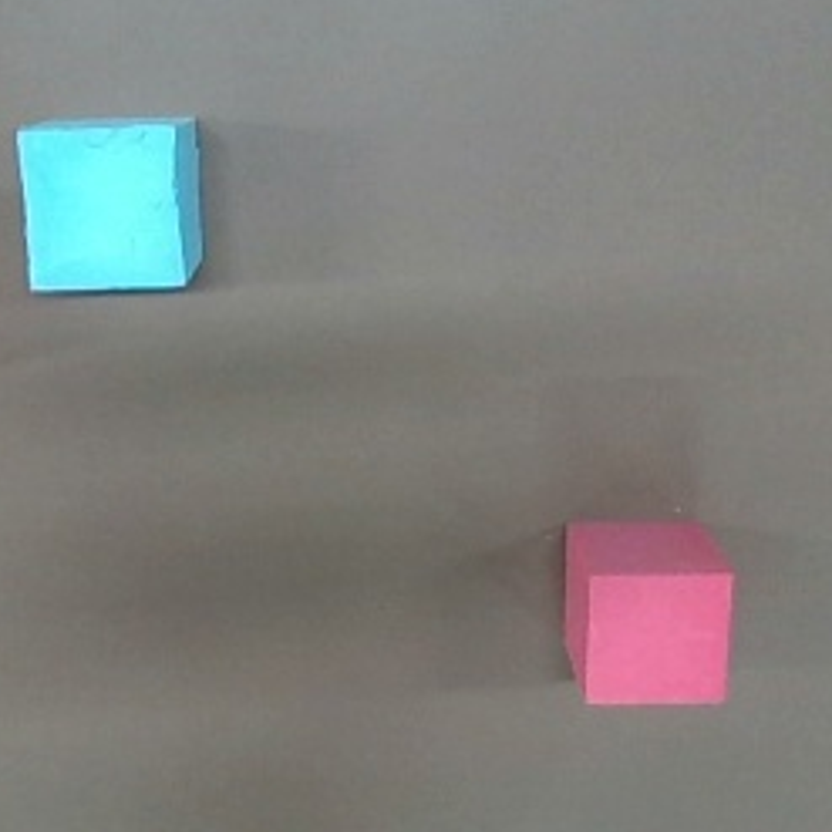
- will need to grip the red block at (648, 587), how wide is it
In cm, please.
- 6.5 cm.
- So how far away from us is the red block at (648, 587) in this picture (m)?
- 0.531 m.
